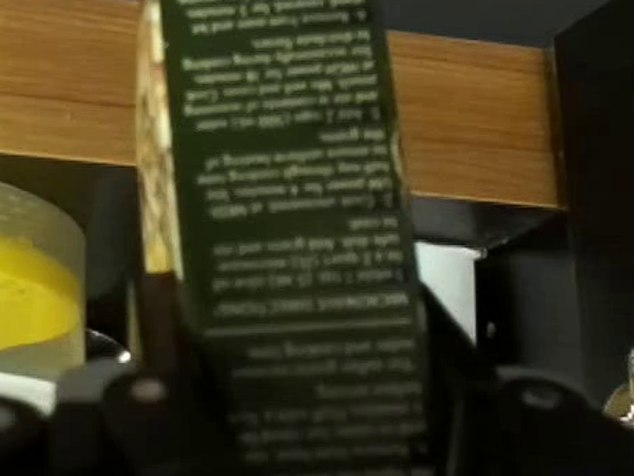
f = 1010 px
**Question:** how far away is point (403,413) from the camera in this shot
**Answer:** approx. 14.1 centimeters

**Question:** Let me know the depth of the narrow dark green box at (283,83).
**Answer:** approx. 14.7 centimeters

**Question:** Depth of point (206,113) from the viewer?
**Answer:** approx. 14.5 centimeters

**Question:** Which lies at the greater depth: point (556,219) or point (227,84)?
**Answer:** point (556,219)

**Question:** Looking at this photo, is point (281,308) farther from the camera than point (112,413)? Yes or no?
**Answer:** yes

